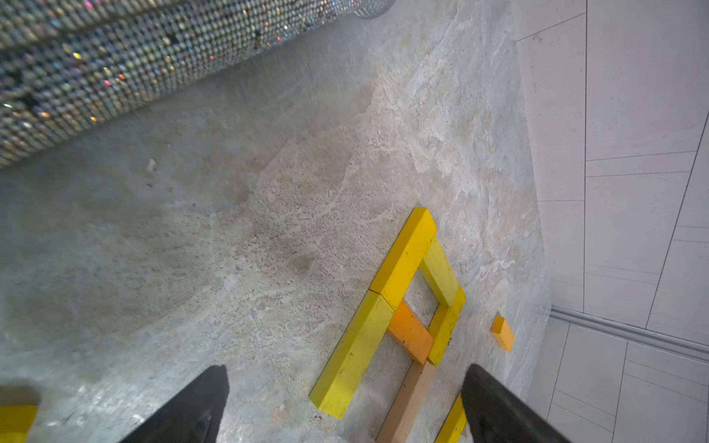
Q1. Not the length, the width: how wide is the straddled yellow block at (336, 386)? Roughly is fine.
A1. 3 cm

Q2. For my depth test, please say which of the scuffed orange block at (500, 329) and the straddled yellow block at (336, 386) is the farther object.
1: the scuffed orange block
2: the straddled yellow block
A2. 1

